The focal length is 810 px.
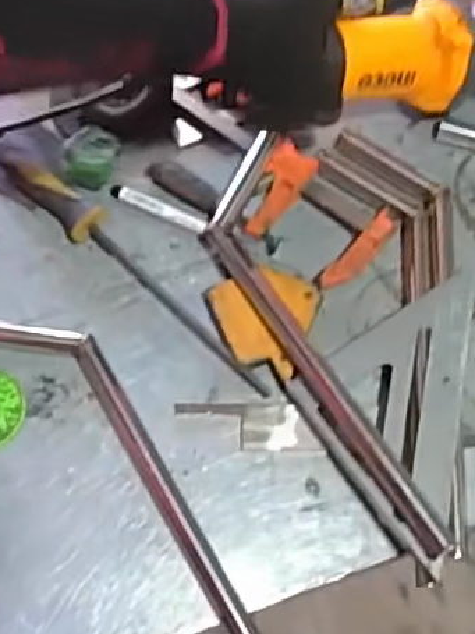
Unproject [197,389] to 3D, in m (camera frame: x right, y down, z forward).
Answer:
(-0.031, 0.056, 0.618)

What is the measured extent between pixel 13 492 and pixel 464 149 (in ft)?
1.545

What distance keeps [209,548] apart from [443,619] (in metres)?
0.513

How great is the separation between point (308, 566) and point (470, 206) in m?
0.334

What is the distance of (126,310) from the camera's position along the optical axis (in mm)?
647

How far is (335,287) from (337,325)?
0.099 ft

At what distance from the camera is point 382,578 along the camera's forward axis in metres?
0.963

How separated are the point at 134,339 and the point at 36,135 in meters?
0.197

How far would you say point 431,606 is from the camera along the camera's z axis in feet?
3.139

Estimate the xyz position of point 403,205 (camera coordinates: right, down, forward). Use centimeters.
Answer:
(13.5, -8.8, 68.3)

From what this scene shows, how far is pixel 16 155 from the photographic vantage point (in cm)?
68.1

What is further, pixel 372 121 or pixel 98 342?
pixel 372 121

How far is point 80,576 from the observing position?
55.3 centimetres

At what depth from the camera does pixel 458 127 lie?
2.395 feet

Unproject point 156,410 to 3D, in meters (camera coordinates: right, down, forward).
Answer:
(-0.061, 0.071, 0.609)

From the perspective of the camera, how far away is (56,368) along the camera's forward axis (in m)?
0.620

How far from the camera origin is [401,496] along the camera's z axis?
548 millimetres

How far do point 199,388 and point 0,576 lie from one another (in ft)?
0.651

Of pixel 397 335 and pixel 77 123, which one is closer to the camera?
pixel 397 335

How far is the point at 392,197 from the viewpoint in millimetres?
686
